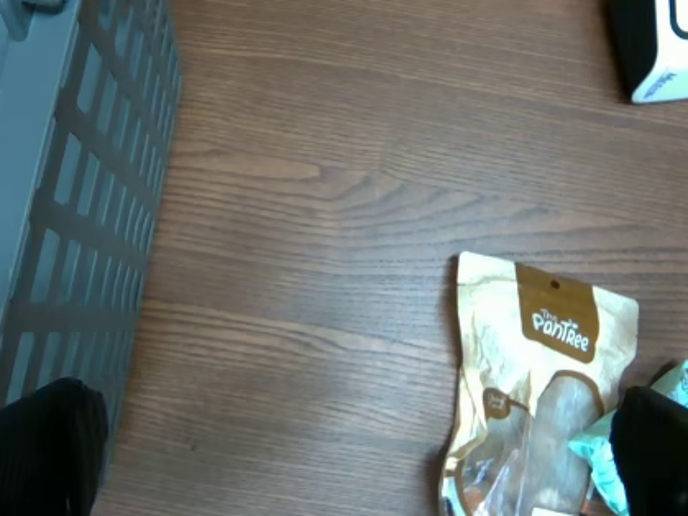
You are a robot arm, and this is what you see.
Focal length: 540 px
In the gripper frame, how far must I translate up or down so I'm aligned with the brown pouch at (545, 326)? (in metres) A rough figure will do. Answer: down: 0.16m
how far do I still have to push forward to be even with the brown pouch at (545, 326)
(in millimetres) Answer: approx. 231mm
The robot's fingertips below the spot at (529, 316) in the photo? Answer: yes
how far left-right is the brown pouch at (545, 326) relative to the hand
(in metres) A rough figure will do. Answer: right: 0.13m
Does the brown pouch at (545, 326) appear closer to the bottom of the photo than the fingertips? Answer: no
